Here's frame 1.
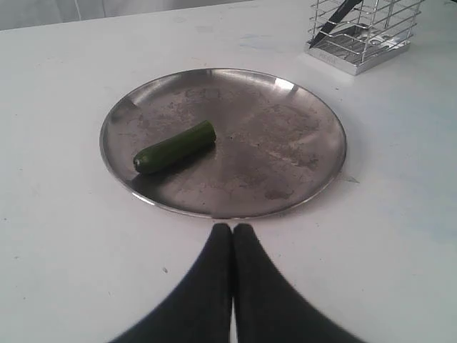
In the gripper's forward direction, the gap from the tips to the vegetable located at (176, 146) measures 22.4 centimeters.
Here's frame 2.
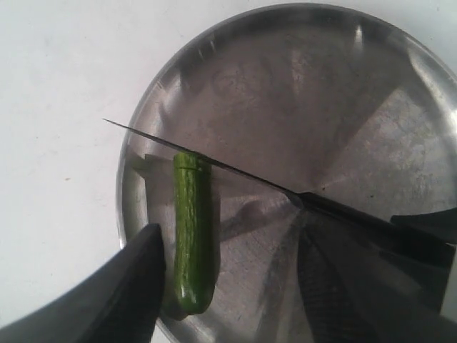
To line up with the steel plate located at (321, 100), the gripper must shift right.
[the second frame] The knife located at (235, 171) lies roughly 12.5 centimeters from the fingertips.
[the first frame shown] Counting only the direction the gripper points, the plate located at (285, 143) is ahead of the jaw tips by 26.3 centimeters.
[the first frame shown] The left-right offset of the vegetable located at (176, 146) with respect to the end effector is 5.2 centimeters left.
